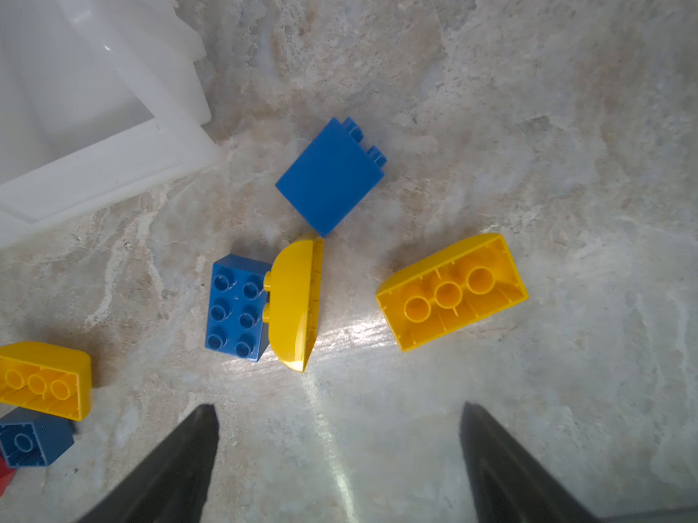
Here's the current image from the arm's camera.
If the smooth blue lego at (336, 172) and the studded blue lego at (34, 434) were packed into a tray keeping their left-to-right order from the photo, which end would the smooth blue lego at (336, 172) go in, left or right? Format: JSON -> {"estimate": "right"}
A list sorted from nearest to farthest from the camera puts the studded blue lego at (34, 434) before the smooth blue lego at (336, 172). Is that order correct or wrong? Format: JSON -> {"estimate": "wrong"}
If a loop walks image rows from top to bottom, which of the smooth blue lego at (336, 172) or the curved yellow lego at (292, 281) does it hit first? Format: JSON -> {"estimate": "the smooth blue lego"}
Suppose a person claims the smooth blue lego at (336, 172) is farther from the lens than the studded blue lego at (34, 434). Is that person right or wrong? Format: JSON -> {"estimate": "wrong"}
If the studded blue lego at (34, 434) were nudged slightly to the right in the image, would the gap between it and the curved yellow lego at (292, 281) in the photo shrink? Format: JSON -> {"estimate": "yes"}
